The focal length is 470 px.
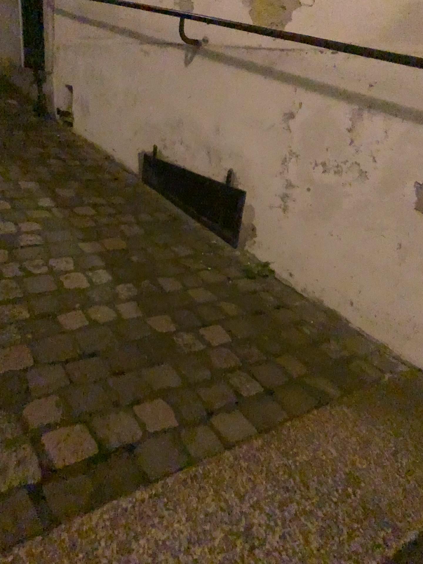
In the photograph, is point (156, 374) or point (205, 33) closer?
point (156, 374)

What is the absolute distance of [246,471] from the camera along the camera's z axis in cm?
102

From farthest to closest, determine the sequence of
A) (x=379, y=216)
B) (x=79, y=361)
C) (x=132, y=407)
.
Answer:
1. (x=379, y=216)
2. (x=79, y=361)
3. (x=132, y=407)

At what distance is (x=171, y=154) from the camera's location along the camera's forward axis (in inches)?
90.6

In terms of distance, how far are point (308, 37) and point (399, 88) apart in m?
0.40

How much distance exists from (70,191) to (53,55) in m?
1.61

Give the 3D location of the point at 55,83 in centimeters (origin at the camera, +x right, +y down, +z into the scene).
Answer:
(-108, -133, 325)

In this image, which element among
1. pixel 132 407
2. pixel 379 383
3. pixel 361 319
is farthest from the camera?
pixel 361 319

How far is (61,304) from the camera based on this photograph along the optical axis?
4.70 feet

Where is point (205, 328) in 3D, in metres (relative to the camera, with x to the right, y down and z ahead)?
(-0.02, 0.16, 1.46)

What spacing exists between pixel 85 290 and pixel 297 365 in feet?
2.32

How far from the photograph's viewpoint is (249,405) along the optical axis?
1205mm

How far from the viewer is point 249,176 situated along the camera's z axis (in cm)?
189

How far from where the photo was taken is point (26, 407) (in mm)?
1074

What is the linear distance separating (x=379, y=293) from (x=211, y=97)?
3.56 feet

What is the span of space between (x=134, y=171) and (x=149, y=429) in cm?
178

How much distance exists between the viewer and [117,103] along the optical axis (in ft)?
8.56

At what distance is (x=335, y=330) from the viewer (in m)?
1.59

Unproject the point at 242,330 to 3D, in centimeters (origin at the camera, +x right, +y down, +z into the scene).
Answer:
(10, 17, 149)

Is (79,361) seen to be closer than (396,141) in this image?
Yes

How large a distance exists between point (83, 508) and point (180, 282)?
2.96 ft

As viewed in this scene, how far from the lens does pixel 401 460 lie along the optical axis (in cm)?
113

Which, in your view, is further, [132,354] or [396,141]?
[396,141]
